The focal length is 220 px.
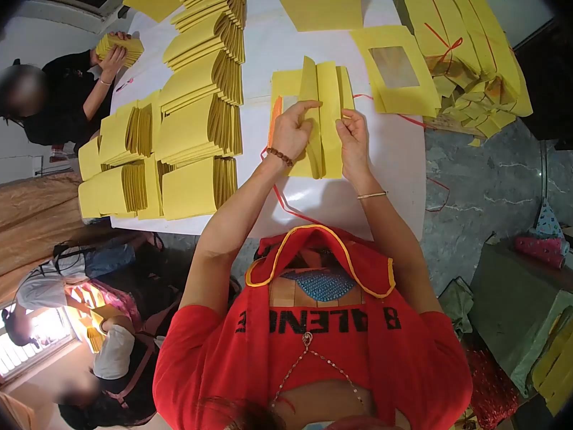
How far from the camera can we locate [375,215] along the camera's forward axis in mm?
355

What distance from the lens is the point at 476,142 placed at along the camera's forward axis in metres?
1.00

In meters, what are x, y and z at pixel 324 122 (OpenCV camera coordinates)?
(0.072, -0.173, 0.382)

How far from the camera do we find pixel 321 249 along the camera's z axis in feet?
1.12

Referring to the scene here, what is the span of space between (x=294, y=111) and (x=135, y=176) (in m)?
0.41

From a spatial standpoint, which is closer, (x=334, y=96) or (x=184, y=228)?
(x=334, y=96)

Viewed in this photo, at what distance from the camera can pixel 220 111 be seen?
0.41 metres

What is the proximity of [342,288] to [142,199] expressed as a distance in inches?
19.80

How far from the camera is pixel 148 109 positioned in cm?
42.9

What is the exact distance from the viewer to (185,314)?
23.1 cm

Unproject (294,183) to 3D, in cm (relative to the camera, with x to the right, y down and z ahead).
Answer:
(1.6, -6.6, 45.8)

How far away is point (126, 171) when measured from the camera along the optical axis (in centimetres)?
41.7

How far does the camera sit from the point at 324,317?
20.5cm

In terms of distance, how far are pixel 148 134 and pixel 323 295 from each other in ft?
1.72

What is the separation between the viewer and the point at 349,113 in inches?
14.02

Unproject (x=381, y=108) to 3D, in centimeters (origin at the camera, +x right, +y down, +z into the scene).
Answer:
(19.4, -21.7, 38.1)

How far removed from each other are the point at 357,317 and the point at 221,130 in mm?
402

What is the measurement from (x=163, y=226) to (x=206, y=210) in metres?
0.23

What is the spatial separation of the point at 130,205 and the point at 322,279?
46.8cm
